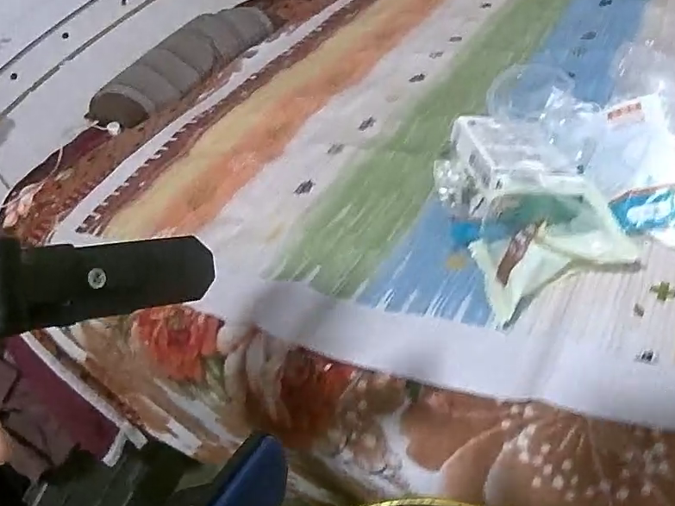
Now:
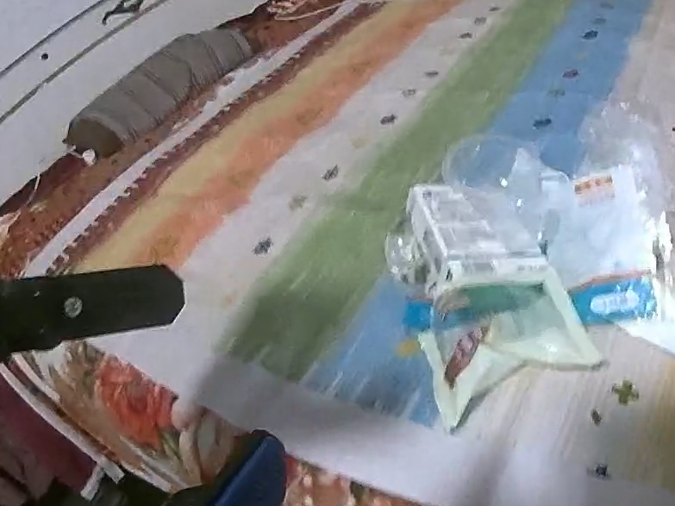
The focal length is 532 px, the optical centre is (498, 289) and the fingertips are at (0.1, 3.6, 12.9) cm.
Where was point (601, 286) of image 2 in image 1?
[636, 198]
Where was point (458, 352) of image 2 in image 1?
[512, 248]
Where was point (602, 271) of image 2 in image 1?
[636, 185]
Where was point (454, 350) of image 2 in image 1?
[507, 248]
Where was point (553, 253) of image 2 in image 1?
[589, 174]
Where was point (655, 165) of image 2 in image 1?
out of view
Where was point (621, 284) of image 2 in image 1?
[654, 195]
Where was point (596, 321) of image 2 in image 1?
[632, 229]
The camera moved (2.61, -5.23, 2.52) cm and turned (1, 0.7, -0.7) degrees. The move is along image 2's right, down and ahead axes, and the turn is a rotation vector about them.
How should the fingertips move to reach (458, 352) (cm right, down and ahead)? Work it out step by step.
Same point in image 1: (512, 248)
Lens distortion: small
With the camera's turn undone = (512, 248) rotated by (-1, -0.7, 0.7) degrees = (506, 257)
Disparity in y = 257 - 352 = -95 px
Pixels from centre = 257 - 289 = -32 px
Depth = (focal length · move down - pixels from centre · move ahead) / disparity = (532 · (-5.23) - (-32) · 2.52) / (-95) = (-2782.36 - (-80.64)) / (-95) = -2701.72 / (-95) = 28.4 cm
Right of the camera = (x - centre x) · depth / focal length = (458 - 498) · 28.4 / 532 = -2.1 cm
Down from the camera = (y - centre y) · depth / focal length = (352 - 289) · 28.4 / 532 = 3.4 cm
From the fingertips = (right, down, depth) - fingertips = (-2.1, 3.4, 28.4) - (0.1, 3.6, 12.9) = (-2.2, -0.2, 15.5) cm
Between the fingers? no
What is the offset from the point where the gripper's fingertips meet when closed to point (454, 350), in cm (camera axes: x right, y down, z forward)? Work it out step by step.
Same point in image 1: (507, 248)
Lens distortion: small
With the camera's turn undone = (507, 248) rotated by (-1, -0.7, 0.7) degrees = (501, 257)
Disparity in y = 257 - 350 = -93 px
Pixels from centre = 257 - 289 = -32 px
Depth = (focal length · move down - pixels from centre · move ahead) / disparity = (532 · (-5.23) - (-32) · 2.52) / (-93) = (-2782.36 - (-80.64)) / (-93) = -2701.72 / (-93) = 29.1 cm
Right of the camera = (x - centre x) · depth / focal length = (454 - 498) · 29.1 / 532 = -2.4 cm
Down from the camera = (y - centre y) · depth / focal length = (350 - 289) · 29.1 / 532 = 3.3 cm
From the fingertips = (right, down, depth) - fingertips = (-2.4, 3.3, 29.1) - (0.1, 3.6, 12.9) = (-2.5, -0.3, 16.2) cm
Between the fingers? no
